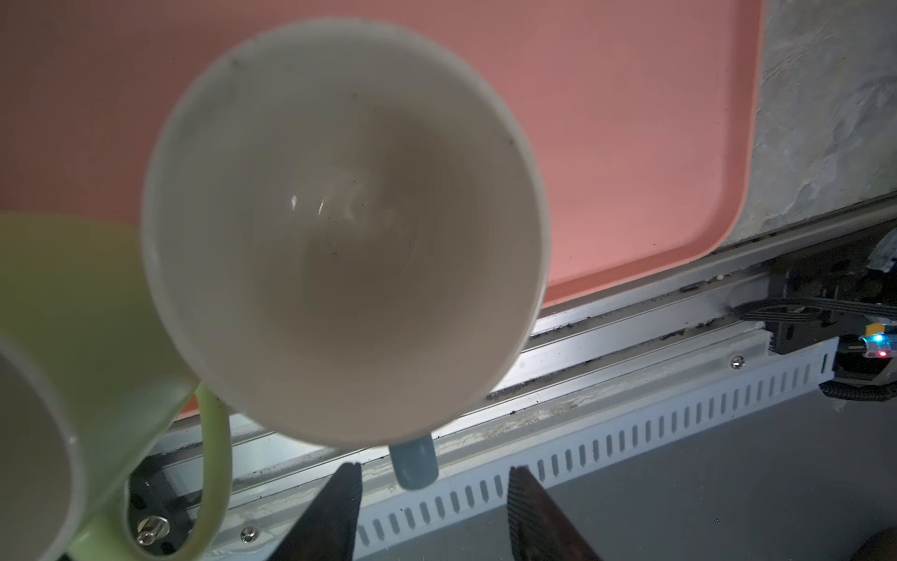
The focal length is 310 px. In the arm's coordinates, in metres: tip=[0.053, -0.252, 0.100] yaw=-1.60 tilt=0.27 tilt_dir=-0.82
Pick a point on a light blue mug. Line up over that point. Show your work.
Light blue mug: at (344, 232)
Where the gripper would land: (398, 342)
Error right in the picture ~ -0.025 m
Error up in the picture ~ 0.062 m
Picture right, in the arm's axes = (cos(yaw), sin(yaw)) = (cos(-1.60), sin(-1.60)) = (-0.029, -1.000)
Picture up, in the arm's axes = (-sin(yaw), cos(yaw)) = (1.000, -0.029)
Move = error right * picture right + error up * picture up = -0.025 * (-0.029, -1.000) + 0.062 * (1.000, -0.029) = (0.063, 0.023) m
Goal = tip + move = (0.053, -0.252) + (0.063, 0.023) = (0.116, -0.229) m
Length of the move = sqrt(0.063**2 + 0.023**2) = 0.067 m
Lined up already (within 0.02 m)? 0.067 >= 0.02, so no
